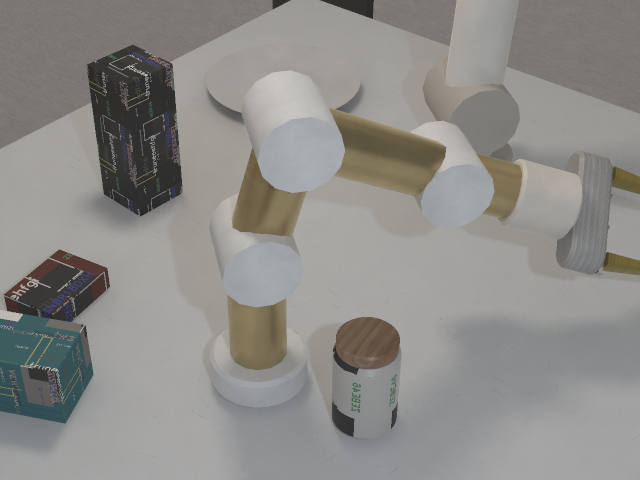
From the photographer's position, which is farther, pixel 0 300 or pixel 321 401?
pixel 0 300

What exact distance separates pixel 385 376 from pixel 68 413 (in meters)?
0.313

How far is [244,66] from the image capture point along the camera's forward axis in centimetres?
159.4

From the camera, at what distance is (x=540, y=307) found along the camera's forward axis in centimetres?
118.2

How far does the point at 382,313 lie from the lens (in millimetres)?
1171

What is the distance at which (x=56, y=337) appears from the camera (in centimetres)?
103.2

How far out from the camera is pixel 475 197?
1.039 meters

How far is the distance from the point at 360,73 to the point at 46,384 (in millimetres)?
775

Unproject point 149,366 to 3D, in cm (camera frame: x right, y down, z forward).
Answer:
(-17.5, 13.0, 110.1)

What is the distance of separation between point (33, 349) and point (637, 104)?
9.053 feet

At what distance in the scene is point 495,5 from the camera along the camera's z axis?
4.006ft

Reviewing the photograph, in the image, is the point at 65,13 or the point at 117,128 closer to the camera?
the point at 117,128

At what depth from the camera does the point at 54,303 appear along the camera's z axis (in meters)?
1.134

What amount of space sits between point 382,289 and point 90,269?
1.064ft

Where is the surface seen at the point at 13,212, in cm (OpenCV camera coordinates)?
(-37.5, -3.4, 131.2)

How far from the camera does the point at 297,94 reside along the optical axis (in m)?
0.903

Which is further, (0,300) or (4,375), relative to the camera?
(0,300)

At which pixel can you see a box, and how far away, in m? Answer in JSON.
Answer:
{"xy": [136, 128], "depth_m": 1.238}
